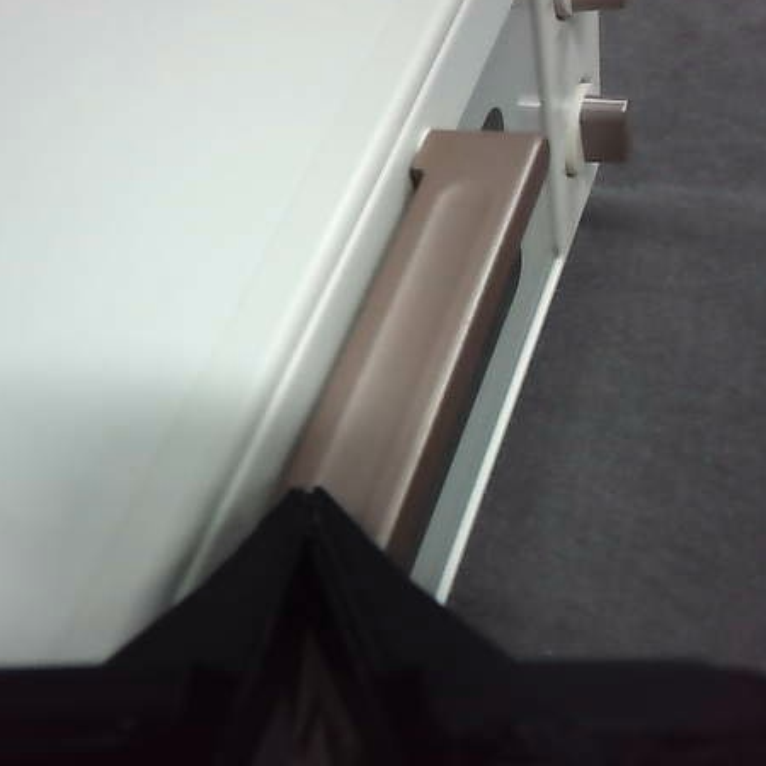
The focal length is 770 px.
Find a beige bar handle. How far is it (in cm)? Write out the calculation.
Position in the image: (382, 433)
Edges: (361, 308), (483, 356)
Size in pixels = √((483 - 361)² + (356 - 308)²) = 131 px
Actual size ≈ 2.6 cm
Distance from the camera = focal length · actual size / size in pixels = 770 · 2.6 / 131 = 15.3 cm
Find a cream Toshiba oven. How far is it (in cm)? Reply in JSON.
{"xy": [150, 242], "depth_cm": 17.0}
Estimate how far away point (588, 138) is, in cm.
29.9
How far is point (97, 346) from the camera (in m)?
0.160
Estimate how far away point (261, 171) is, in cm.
16.9
